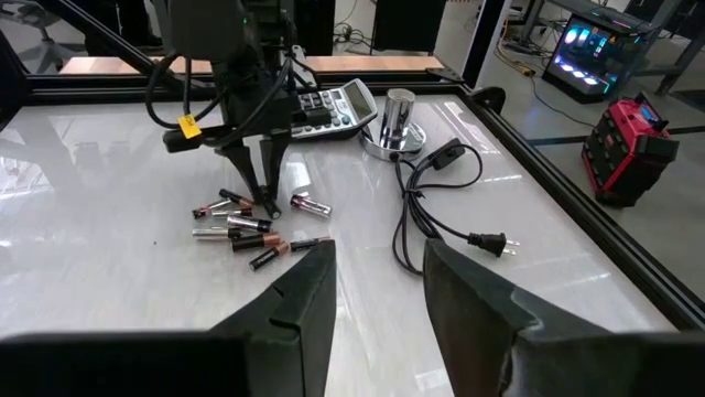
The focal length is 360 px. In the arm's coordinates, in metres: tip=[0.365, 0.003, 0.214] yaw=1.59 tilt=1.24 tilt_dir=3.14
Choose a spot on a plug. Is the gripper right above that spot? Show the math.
Plug: pixel (446, 153)
Going straight down, the gripper lands: below the image
Error right in the image ≈ 0.131 m
Error up in the image ≈ 0.345 m
Image right, in the arm's axes = (cos(yaw), sin(yaw)) = (cos(1.59), sin(1.59)) = (-0.019, 1.000)
Image up, in the arm's axes = (-sin(yaw), cos(yaw)) = (-1.000, -0.019)
Move = error right · image right + error up · image up = 0.131 · (-0.019, 1.000) + 0.345 · (-1.000, -0.019) = (-0.347, 0.124) m
Target = tip + move = (0.365, 0.003) + (-0.347, 0.124) = (0.018, 0.127) m
Distance to move = √((-0.347)² + 0.124²) = 0.368 m
Lined up (within 0.02 m)? 0.368 ≥ 0.02, so no
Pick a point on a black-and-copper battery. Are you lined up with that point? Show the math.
Black-and-copper battery: pixel (302, 203)
Going straight down, the gripper lands: below the image
Error right in the image ≈ -0.054 m
Error up in the image ≈ 0.243 m
Image right, in the arm's axes = (cos(yaw), sin(yaw)) = (cos(1.59), sin(1.59)) = (-0.019, 1.000)
Image up, in the arm's axes = (-sin(yaw), cos(yaw)) = (-1.000, -0.019)
Move = error right · image right + error up · image up = -0.054 · (-0.019, 1.000) + 0.243 · (-1.000, -0.019) = (-0.242, -0.059) m
Target = tip + move = (0.365, 0.003) + (-0.242, -0.059) = (0.123, -0.056) m
Distance to move = √((-0.242)² + (-0.059)²) = 0.249 m
Lined up (within 0.02 m)? 0.249 ≥ 0.02, so no
